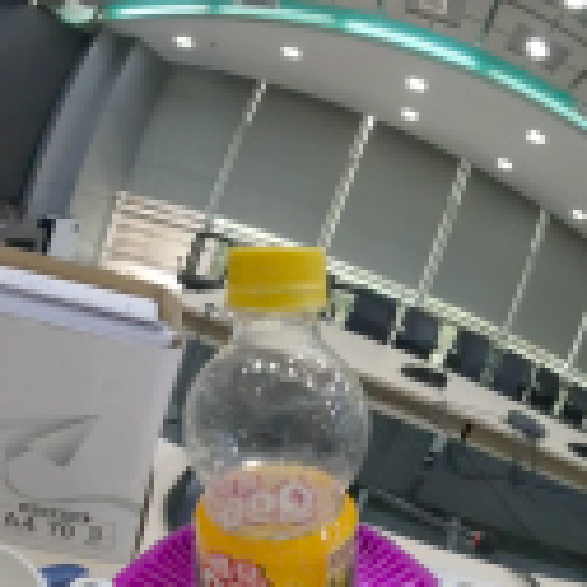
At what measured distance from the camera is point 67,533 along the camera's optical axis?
0.828ft

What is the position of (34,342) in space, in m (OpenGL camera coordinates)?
(-0.159, -0.024, -0.214)

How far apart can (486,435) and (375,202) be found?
394.9 centimetres

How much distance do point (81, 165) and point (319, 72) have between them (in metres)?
2.69

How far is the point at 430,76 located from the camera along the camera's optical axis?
3.14 m

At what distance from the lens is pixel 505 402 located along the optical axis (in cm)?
193.2

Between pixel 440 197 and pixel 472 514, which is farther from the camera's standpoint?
pixel 440 197

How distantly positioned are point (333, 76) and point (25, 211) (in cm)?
348.1

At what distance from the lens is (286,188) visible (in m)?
4.93

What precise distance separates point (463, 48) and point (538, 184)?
241.0 cm

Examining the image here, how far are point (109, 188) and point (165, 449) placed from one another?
4726mm

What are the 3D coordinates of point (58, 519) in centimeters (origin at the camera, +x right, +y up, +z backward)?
(-18.8, -17.0, -24.6)

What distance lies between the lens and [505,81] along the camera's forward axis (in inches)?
105.92

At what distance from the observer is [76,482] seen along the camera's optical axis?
24.5cm

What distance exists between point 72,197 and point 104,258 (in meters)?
1.26

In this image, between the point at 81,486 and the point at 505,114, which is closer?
the point at 81,486

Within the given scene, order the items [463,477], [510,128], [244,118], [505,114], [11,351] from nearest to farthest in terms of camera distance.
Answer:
[11,351] → [463,477] → [505,114] → [510,128] → [244,118]

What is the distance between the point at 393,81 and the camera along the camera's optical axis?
3.56m

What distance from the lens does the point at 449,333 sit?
16.699 feet

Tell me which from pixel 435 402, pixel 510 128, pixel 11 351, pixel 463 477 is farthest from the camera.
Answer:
pixel 510 128

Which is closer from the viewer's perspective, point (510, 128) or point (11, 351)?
point (11, 351)

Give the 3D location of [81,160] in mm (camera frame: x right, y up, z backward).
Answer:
(-2215, 1524, -3784)

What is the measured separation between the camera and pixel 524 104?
9.151 ft
